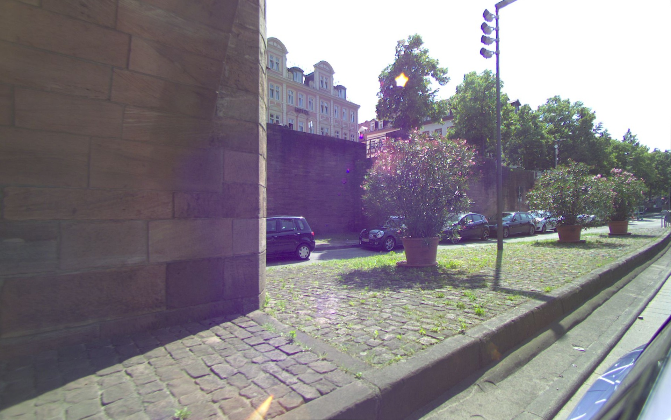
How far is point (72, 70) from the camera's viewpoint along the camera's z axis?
96.0 inches

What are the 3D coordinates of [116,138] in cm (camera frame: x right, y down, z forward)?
(-173, -52, 279)

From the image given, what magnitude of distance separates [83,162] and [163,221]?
2.43 ft

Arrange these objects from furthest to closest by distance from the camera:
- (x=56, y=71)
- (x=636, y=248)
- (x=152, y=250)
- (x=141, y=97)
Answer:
(x=636, y=248), (x=152, y=250), (x=141, y=97), (x=56, y=71)

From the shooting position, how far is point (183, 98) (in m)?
2.95

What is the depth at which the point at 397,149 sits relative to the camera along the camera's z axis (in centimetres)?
726

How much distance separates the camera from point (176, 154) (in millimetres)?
3109

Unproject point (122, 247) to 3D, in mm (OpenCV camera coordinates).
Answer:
(-1747, 335, 2905)

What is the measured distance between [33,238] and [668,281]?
10.3 metres

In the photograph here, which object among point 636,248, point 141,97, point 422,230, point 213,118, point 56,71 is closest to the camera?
point 56,71

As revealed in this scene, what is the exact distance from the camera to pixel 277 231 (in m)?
11.7

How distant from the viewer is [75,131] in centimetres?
260

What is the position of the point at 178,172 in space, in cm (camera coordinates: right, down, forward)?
(-140, -30, 318)

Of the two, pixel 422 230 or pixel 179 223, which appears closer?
pixel 179 223

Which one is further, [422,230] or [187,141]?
[422,230]

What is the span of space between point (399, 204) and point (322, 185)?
44.3 feet

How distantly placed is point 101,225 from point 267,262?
8864 millimetres

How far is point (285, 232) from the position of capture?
1187cm

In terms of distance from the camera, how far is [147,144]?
9.64ft

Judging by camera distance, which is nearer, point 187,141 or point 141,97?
point 141,97

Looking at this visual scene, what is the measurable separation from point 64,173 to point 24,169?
0.74 ft

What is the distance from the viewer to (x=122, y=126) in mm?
2777

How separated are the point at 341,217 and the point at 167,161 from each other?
700 inches
